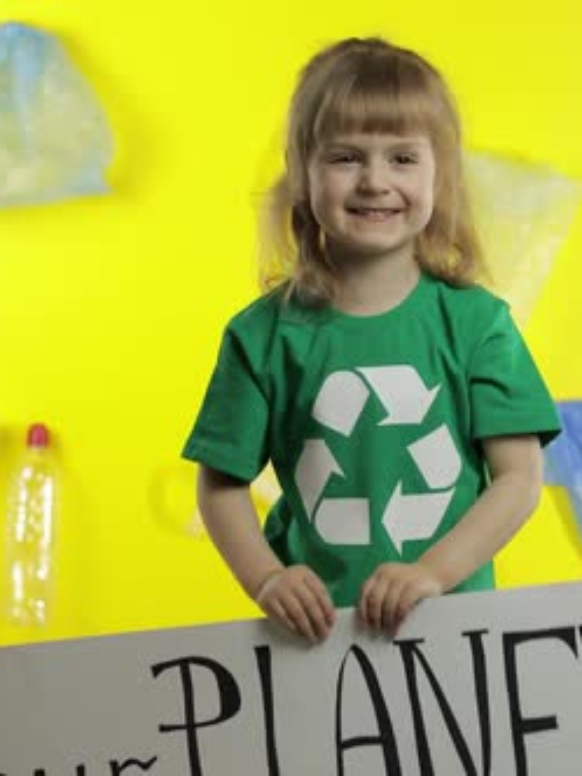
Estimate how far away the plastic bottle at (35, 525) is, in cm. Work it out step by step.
Edge pixels: (38, 422), (27, 626)
True span ≈ 31.3 cm
Apparent span = sqrt((38 - 27)^2 + (626 - 422)^2) = 204 px
Focal length ≈ 1610 px
Distance from the camera = focal length * true span / apparent span = 1610 * 31.3 / 204 = 247.0 cm
